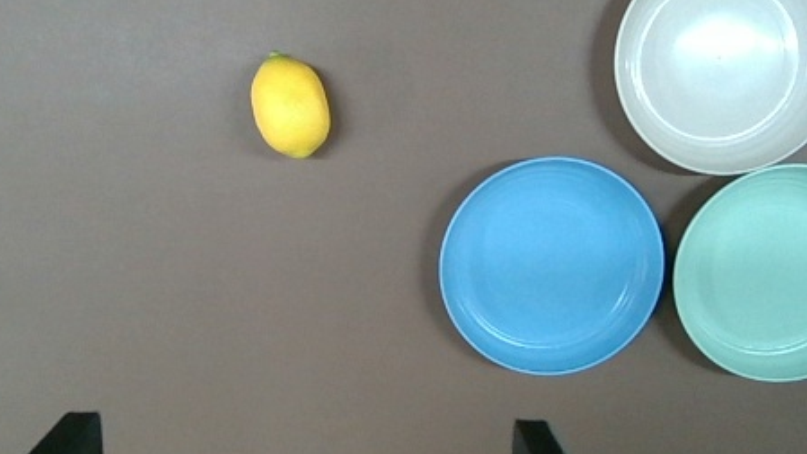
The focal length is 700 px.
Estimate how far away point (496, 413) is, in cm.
66.0
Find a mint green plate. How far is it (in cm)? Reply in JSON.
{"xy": [788, 264], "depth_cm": 62.0}
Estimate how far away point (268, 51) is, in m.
0.620
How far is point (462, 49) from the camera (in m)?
0.614
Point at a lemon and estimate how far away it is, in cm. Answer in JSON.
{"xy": [288, 97], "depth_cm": 56.4}
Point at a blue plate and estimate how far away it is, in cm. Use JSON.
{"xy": [552, 259], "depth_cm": 63.0}
